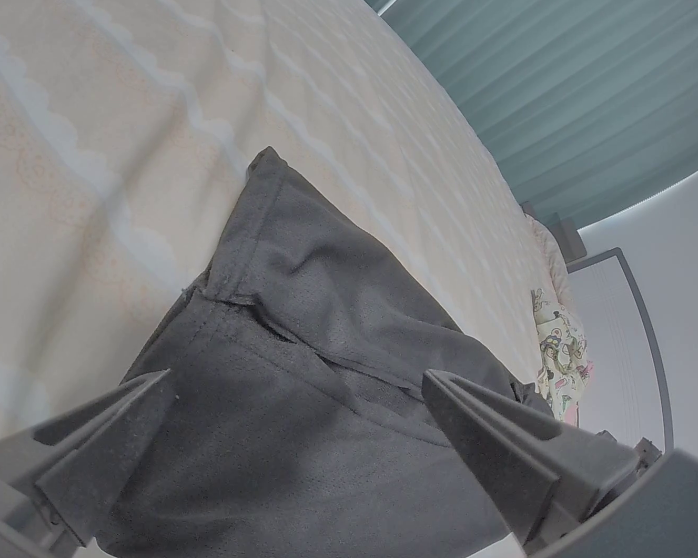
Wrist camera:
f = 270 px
The distance from the camera to the point at (528, 93) exceeds that to the point at (307, 57) by 0.946 m.
The estimated distance from the point at (528, 93) to the point at (330, 101) is 1.624 m.
The distance from the camera to the point at (362, 118) is 0.281 m.
Between the point at (420, 281) and the point at (260, 219), the distance is 0.174 m.
Of the point at (170, 104) and the point at (420, 281), the lower depth value goes to the point at (170, 104).
The distance from the camera to the point at (330, 101) comes out to 0.244 m.
The point at (260, 219) sits 0.128 m from the camera.
